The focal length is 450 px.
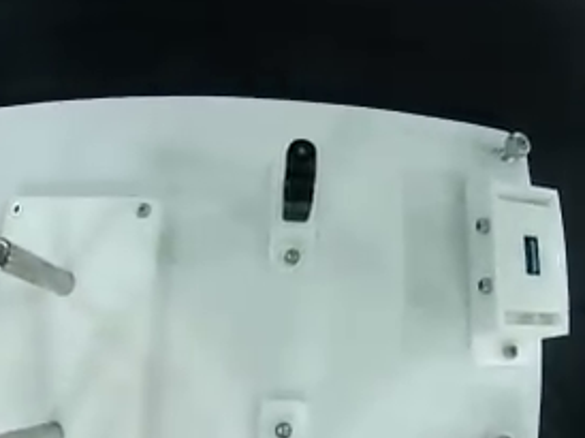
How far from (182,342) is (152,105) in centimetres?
8.8

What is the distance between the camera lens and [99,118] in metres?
0.158

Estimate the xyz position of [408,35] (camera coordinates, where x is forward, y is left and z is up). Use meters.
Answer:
(0.185, -0.050, 0.083)

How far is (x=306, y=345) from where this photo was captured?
0.438ft

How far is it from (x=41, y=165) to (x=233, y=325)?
95 mm

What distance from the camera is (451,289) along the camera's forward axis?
0.461 feet

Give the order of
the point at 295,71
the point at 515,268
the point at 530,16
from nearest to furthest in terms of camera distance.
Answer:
the point at 515,268
the point at 295,71
the point at 530,16

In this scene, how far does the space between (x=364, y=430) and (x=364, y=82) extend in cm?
12.9

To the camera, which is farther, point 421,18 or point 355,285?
point 421,18

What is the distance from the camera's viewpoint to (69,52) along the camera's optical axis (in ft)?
0.579

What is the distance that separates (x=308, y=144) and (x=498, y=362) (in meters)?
0.094

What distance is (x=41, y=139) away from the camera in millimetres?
155

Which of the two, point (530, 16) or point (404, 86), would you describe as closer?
point (404, 86)

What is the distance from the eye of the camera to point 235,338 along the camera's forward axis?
5.26 inches

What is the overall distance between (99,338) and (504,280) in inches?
4.95

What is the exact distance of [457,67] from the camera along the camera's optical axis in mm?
181

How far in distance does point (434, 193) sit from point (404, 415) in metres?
0.076

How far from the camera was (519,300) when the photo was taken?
4.75 inches

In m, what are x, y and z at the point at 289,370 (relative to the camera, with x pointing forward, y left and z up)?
(0.131, 0.001, -0.045)

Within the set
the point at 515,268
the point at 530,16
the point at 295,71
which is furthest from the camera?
the point at 530,16

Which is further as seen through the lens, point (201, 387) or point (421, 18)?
point (421, 18)

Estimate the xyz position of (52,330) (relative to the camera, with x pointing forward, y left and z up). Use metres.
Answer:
(0.130, 0.079, -0.033)

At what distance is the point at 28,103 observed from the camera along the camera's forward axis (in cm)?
16.7
